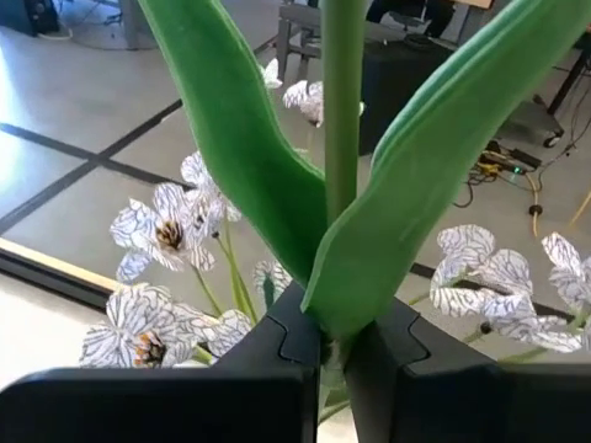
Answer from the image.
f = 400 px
the spot at 32,70 range from camera - 2.65 m
estimated depth of the spot at 32,20 - 2.99 m
the spot at 520,148 depth from viewpoint - 2.64 m
the spot at 533,234 z distance from camera - 1.99 m
the spot at 585,153 to the spot at 32,20 straight line - 4.10 m
the spot at 253,91 camera depth - 0.08 m
the spot at 585,153 depth - 2.70 m
